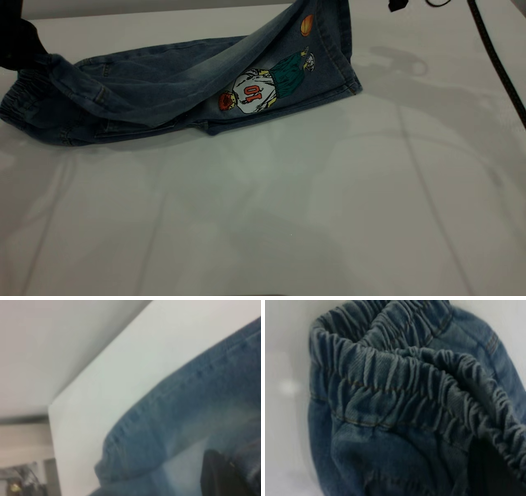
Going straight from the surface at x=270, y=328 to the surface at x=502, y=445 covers 0.135 m.
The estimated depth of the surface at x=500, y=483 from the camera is 0.089 m.
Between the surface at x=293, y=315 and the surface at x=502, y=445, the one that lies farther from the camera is the surface at x=293, y=315.
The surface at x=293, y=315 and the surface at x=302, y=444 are 0.078 m apart.
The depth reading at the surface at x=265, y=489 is 0.147 m.
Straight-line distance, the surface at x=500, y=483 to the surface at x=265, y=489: 0.129 m.
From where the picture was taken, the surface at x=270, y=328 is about 0.139 m away.
